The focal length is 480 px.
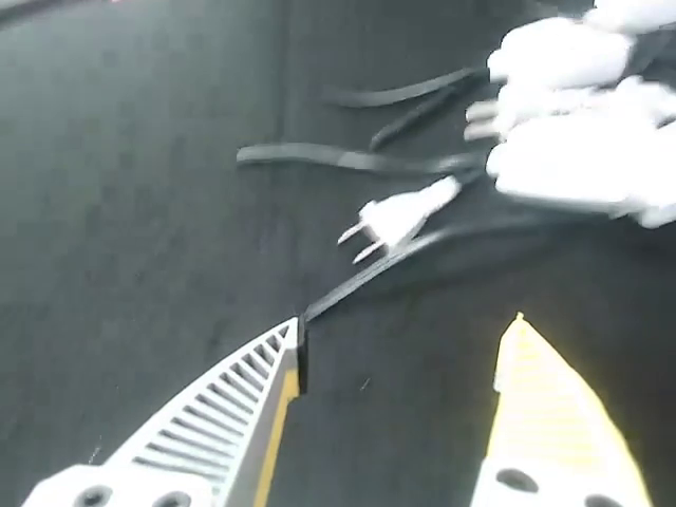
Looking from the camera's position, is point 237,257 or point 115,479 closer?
point 115,479

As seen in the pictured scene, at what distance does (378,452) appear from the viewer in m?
0.164

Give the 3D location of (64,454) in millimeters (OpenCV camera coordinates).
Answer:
(-103, 81, 190)

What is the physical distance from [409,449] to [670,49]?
21.6cm

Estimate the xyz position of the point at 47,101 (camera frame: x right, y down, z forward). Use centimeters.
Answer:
(-18.3, -9.6, 31.7)

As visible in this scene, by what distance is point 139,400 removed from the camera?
0.634 feet

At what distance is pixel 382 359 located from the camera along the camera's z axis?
179mm

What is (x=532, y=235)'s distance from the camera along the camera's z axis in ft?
0.625

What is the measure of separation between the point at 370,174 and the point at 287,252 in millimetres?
54

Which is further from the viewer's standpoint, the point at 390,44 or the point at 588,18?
the point at 390,44

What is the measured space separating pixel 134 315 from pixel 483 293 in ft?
0.489

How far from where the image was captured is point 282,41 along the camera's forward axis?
29.2cm

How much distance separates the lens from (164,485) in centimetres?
7.1

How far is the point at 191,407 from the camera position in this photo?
9.0cm

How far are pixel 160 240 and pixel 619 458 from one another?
8.09 inches

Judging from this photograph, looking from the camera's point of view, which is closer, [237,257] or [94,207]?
[237,257]

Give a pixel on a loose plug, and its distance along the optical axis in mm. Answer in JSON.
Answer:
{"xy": [396, 217], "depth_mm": 197}

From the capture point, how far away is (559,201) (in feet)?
0.615
